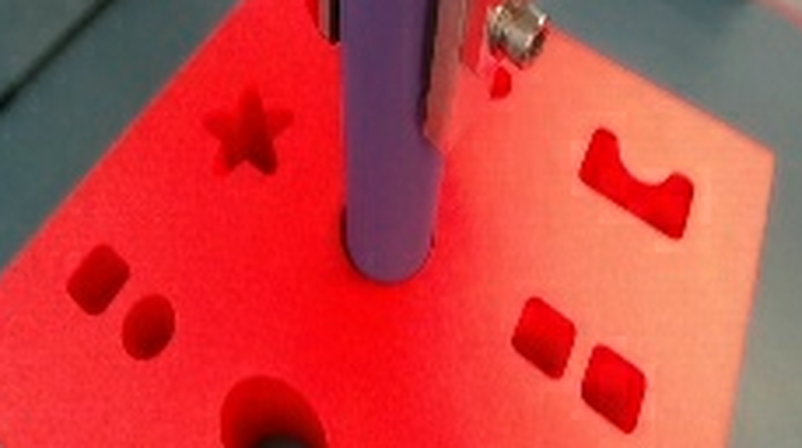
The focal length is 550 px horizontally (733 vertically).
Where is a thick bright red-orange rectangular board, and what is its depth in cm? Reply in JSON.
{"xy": [537, 418], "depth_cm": 17.5}
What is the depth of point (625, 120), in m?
0.23
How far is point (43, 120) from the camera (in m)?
0.29
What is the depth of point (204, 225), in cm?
20.6
